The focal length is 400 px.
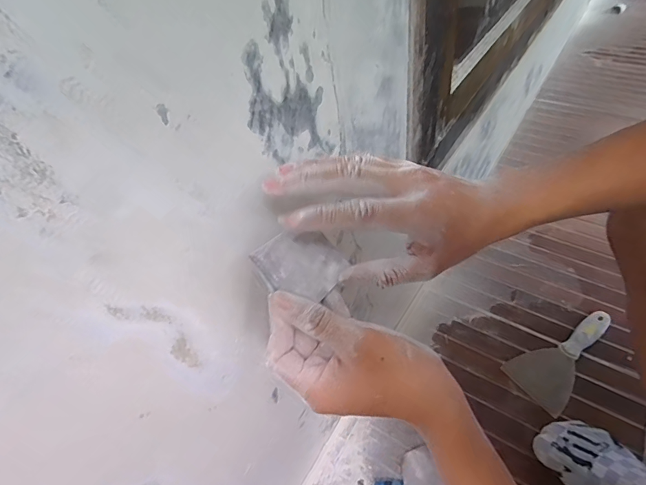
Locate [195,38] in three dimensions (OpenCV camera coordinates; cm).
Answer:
(-6.5, -10.3, 20.7)

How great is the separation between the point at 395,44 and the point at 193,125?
9.53 inches

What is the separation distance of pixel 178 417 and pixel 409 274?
0.194 m

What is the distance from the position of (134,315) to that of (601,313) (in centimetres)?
73.1

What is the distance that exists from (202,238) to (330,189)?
8.5 cm

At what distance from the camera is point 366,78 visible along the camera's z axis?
0.357 m

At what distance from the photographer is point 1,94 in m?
0.150

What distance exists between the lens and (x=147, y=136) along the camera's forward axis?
20.3cm

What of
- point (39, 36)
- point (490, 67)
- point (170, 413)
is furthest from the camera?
point (490, 67)

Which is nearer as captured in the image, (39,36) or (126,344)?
(39,36)

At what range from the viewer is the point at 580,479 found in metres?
0.503

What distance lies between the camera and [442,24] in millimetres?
447

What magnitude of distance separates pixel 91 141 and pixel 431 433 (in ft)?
0.805

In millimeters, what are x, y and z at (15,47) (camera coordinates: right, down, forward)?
(-110, -70, 149)

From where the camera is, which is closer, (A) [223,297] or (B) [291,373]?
(B) [291,373]

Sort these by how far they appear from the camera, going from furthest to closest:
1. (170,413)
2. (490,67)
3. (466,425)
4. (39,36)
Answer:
1. (490,67)
2. (170,413)
3. (466,425)
4. (39,36)

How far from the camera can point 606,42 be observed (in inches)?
54.01

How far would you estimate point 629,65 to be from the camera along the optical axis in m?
1.314

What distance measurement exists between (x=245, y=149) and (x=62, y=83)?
110mm

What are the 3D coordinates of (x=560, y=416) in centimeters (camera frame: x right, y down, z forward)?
(35.2, 25.7, 58.7)

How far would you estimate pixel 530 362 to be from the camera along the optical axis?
647 mm

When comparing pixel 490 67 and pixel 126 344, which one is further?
pixel 490 67

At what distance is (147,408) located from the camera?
10.38 inches
